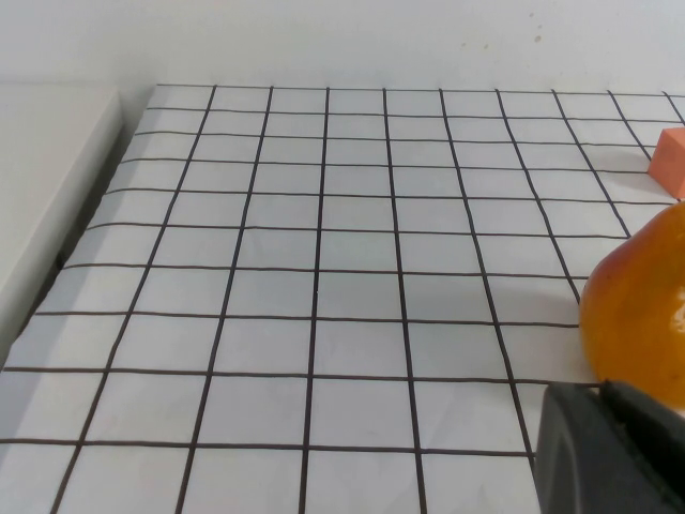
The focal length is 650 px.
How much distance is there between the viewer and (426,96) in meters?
0.608

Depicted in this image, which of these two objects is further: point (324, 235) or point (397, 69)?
point (397, 69)

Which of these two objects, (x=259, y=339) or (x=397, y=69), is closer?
(x=259, y=339)

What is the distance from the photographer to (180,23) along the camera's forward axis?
568mm

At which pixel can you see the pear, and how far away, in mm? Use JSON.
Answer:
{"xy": [642, 322], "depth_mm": 298}

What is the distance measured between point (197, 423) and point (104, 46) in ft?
1.308

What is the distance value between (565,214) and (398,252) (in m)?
0.131

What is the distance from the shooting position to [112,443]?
0.309m

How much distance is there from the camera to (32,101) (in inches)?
22.19

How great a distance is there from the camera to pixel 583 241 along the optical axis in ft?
1.459

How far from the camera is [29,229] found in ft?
1.390

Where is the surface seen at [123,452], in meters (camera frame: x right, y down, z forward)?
(-0.103, 0.088, 0.305)

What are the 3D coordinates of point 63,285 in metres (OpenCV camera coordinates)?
(-0.168, 0.013, 0.393)

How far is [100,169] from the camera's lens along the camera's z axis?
1.752 feet

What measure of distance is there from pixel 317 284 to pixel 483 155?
20.8 cm

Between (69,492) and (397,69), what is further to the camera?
(397,69)

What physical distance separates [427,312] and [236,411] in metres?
0.128

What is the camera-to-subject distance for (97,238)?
1.408 feet
